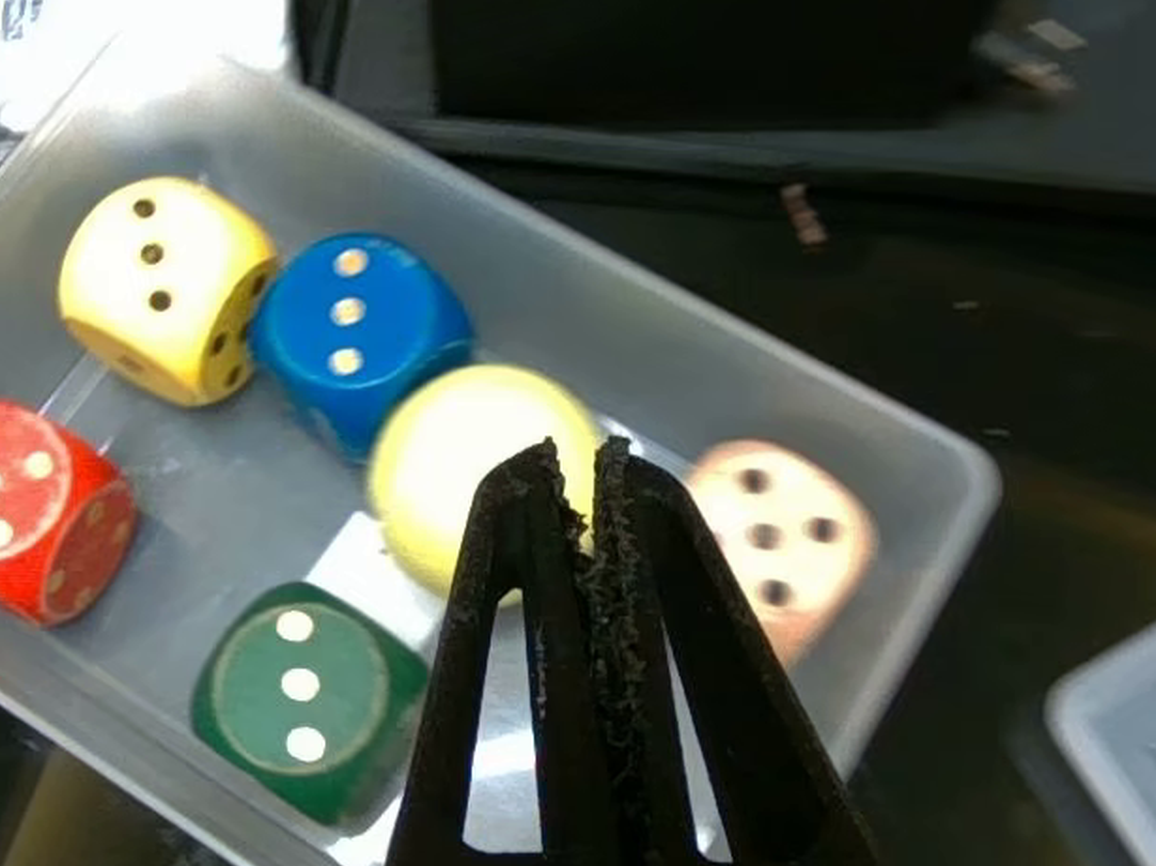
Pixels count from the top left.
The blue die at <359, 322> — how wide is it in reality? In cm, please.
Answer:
5.2 cm
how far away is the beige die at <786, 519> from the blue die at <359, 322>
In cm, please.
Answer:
12.6 cm
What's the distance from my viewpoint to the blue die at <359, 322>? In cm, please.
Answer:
33.9 cm
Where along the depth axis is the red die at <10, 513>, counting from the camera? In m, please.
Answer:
0.325 m
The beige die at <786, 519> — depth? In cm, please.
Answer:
31.2 cm
